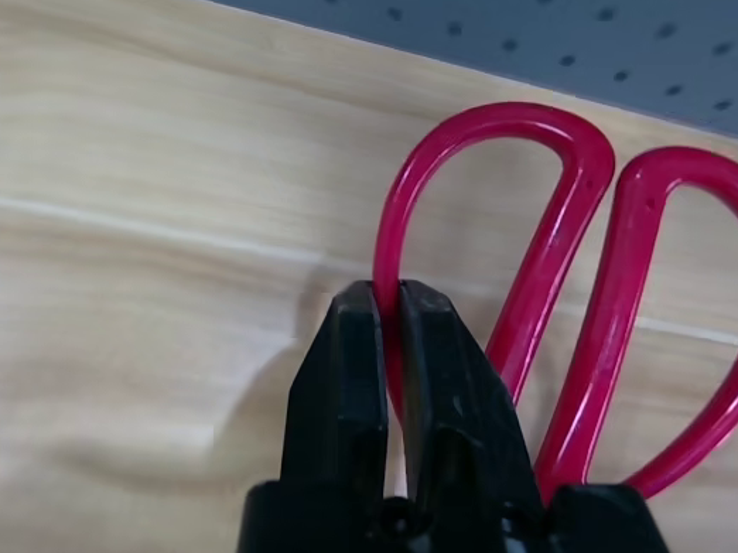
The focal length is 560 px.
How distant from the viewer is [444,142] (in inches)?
4.76

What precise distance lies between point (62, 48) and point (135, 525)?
0.157 meters

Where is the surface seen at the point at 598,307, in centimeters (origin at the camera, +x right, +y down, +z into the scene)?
(4.5, 0.6, 11.1)

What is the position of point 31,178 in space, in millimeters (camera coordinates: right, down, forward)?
(-105, -30, 168)

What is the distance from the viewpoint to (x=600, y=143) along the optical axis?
0.115 meters

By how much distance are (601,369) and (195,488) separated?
106 millimetres

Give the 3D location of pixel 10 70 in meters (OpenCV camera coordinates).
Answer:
(-0.119, -0.069, 0.179)

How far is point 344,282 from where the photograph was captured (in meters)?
0.179

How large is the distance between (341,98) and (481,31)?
0.188 feet

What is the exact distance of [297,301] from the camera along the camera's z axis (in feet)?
0.568

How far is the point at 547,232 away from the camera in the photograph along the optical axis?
119 millimetres

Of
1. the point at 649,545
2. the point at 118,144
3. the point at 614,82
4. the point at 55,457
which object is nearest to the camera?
the point at 649,545

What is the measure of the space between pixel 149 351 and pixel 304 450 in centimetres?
9.6

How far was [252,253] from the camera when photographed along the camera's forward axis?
175 millimetres

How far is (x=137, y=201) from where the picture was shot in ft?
0.568

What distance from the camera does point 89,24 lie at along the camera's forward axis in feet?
0.627

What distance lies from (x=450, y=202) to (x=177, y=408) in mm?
113

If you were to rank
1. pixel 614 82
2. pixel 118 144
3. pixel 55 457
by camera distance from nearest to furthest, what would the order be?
pixel 55 457 < pixel 118 144 < pixel 614 82

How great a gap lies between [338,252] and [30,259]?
0.093 metres

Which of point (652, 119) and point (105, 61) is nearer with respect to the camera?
point (105, 61)

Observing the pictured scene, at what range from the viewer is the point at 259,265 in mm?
175

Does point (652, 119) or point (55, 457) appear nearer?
point (55, 457)

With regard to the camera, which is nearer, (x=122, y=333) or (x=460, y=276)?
(x=122, y=333)
